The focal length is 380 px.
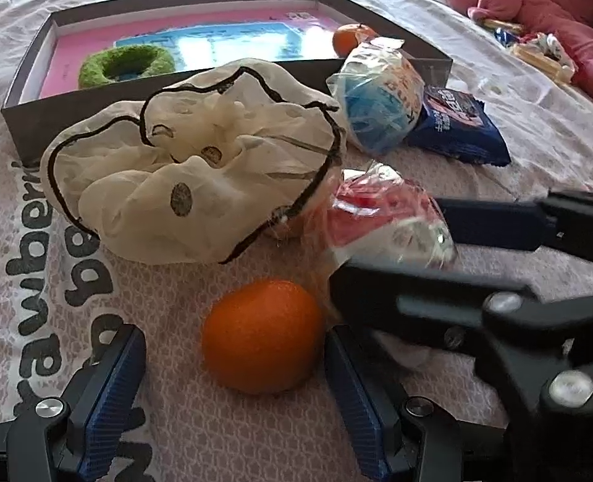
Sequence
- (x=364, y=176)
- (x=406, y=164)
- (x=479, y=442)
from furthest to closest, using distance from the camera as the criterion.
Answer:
(x=406, y=164)
(x=364, y=176)
(x=479, y=442)

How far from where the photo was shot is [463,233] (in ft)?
0.47

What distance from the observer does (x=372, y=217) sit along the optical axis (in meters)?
0.12

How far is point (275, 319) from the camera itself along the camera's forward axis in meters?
0.11

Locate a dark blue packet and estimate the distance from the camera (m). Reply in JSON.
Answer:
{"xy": [461, 125], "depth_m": 0.201}

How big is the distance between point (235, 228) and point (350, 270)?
0.115 ft

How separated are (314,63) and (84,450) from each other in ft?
0.70

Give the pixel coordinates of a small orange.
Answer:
(348,39)

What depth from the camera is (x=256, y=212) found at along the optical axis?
0.359 ft

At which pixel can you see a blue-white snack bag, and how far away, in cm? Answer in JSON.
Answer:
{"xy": [381, 101], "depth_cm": 17.7}

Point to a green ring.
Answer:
(126, 65)

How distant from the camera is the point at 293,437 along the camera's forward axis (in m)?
0.11

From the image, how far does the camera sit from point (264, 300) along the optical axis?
4.54 inches

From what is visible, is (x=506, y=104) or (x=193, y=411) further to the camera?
(x=506, y=104)

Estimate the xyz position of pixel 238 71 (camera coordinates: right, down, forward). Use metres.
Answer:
(-0.020, -0.062, 0.130)

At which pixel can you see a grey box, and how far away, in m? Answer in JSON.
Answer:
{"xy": [34, 128], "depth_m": 0.160}

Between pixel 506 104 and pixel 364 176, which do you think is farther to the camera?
pixel 506 104

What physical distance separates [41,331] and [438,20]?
1.905 feet

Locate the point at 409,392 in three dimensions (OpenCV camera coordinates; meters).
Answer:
(0.040, 0.051, 0.119)

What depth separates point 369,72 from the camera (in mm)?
179

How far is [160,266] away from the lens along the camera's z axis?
0.461 ft
